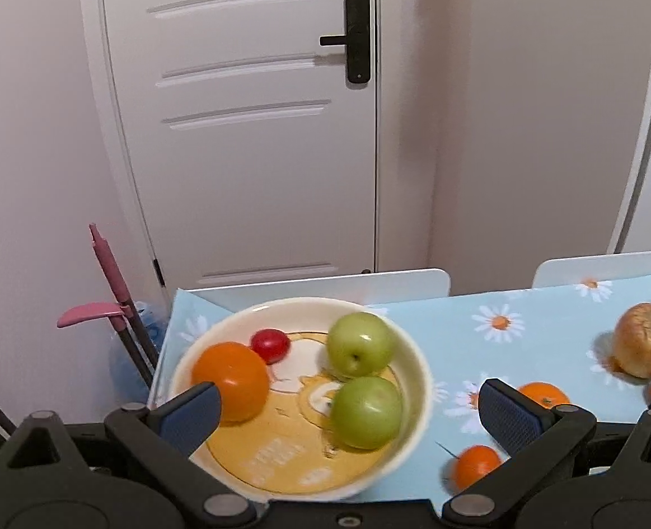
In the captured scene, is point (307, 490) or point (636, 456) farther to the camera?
point (307, 490)

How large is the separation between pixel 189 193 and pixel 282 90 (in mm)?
427

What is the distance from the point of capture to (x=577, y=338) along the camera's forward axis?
36.2 cm

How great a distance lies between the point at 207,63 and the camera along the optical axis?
104.1 centimetres

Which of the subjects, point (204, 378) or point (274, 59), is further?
point (274, 59)

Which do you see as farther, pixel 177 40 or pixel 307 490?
pixel 177 40

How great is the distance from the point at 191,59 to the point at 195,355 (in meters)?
0.989

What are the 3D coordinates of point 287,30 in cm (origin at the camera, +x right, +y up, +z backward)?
(-11.0, 63.9, -101.2)

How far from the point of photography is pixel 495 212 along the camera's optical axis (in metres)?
0.894

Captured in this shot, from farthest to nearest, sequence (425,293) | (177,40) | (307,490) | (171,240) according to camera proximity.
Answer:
(171,240) > (177,40) > (425,293) > (307,490)

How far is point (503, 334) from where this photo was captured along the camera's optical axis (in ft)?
1.233

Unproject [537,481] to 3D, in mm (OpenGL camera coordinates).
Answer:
(38, -39, -61)

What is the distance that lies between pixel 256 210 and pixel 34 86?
0.777 metres

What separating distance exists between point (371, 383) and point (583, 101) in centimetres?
54.5

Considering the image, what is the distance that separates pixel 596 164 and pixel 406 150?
0.760 meters

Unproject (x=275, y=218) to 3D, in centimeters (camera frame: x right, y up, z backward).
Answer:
(-16.1, 14.7, -132.9)

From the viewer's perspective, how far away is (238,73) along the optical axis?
1.067 m

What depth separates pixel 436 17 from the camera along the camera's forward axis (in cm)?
100.3

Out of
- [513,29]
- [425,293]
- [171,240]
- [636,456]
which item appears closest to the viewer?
[636,456]

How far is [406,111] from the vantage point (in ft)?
3.812

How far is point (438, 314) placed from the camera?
0.404 meters

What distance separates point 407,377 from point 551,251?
0.501m

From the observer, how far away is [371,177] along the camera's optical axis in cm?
127.5
